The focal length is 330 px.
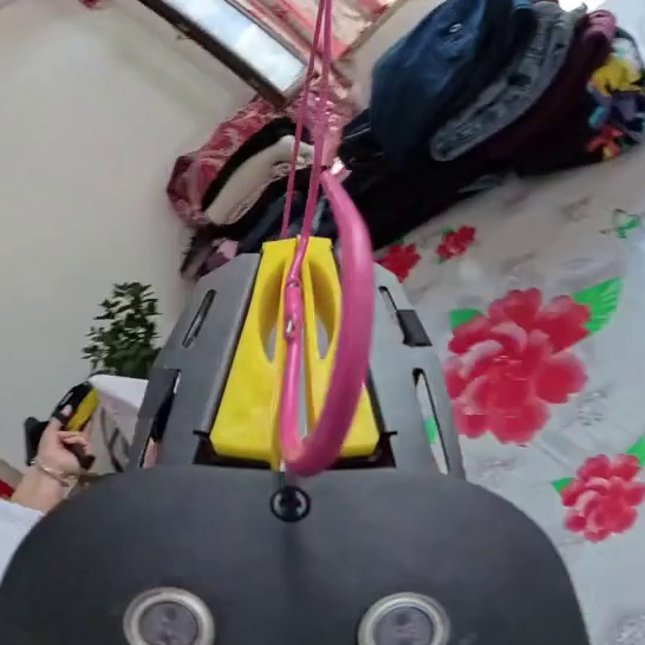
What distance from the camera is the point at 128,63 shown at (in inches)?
65.21

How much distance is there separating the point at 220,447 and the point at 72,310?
1.987 metres

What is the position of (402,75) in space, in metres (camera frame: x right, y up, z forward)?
(0.189, 0.511, 0.570)

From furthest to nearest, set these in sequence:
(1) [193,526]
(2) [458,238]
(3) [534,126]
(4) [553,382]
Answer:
(2) [458,238] > (3) [534,126] > (4) [553,382] > (1) [193,526]

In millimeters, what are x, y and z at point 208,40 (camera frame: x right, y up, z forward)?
(-661, 1680, 1440)

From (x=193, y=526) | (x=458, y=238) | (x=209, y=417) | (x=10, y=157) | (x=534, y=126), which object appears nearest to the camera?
(x=193, y=526)

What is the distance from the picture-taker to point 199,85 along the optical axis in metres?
2.026

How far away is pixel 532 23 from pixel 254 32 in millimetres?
2126

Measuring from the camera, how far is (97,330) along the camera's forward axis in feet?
4.412

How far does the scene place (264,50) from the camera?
5.645 feet

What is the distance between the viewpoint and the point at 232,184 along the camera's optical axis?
104.5cm

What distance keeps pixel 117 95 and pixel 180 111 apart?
19.21 inches

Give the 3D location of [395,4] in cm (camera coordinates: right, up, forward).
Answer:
(49.1, 173.4, 128.7)

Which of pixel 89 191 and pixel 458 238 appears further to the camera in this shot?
pixel 89 191

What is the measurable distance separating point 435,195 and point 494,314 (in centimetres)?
37.4

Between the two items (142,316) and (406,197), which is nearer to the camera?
(406,197)

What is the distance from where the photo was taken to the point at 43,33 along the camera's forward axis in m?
1.198

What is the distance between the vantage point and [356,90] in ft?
5.709

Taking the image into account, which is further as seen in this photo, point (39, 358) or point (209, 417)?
point (39, 358)

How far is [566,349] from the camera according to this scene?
384mm

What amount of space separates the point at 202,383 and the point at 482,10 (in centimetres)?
69.3

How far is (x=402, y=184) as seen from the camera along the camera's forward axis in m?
0.759

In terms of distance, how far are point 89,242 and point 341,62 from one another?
1.940 meters
